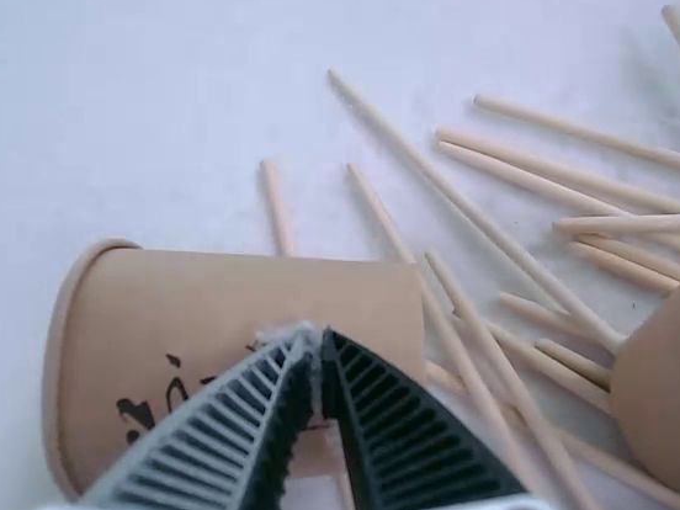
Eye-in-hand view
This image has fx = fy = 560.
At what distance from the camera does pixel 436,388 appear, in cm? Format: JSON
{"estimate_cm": 16.3}
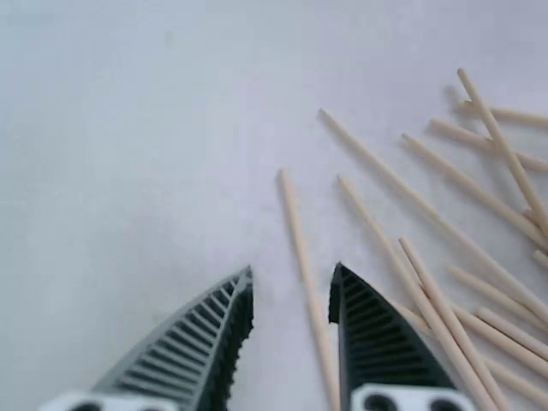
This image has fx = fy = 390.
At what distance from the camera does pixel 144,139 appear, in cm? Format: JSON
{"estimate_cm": 22.5}
